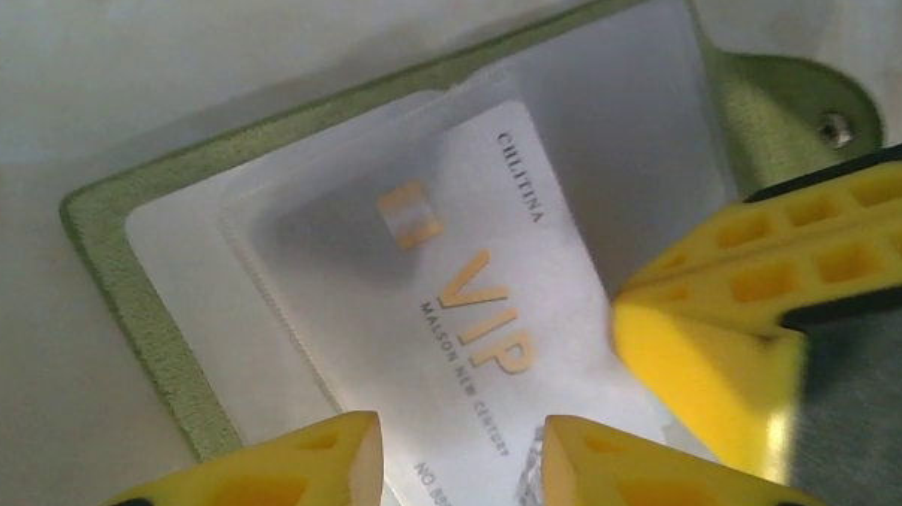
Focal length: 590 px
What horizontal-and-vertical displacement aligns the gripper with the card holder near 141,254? 2.3 inches left, 0.9 inches up
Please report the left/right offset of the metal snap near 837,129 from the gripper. 4.6 inches right
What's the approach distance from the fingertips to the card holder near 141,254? 0.9 inches
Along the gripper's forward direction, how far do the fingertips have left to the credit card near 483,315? 1.0 inches
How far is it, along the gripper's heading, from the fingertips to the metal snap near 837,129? 4.3 inches
